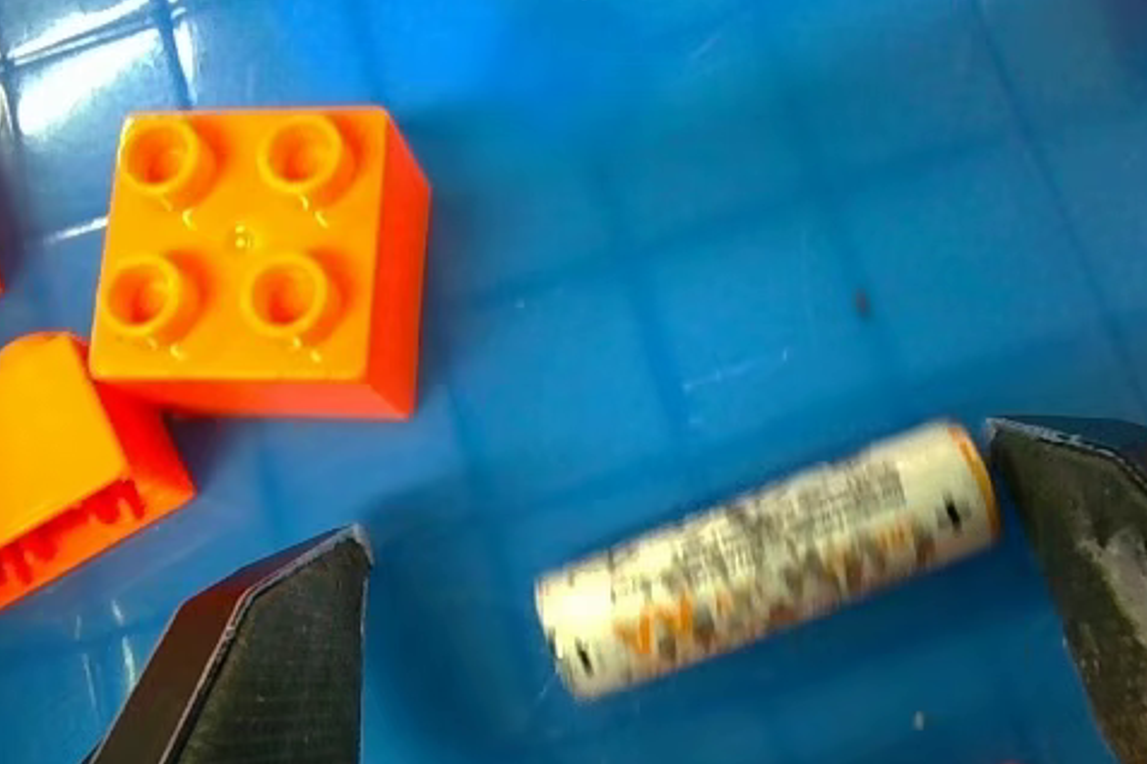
How much length does the battery have?
(A) 4.8 centimetres
(B) 2.5 centimetres

A

What's the minimum gripper opening that fits around the battery? I need it in centimetres.

1.4 centimetres.

Looking at this photo, what's the depth of the battery?
(A) 15.8 centimetres
(B) 9.5 centimetres

B

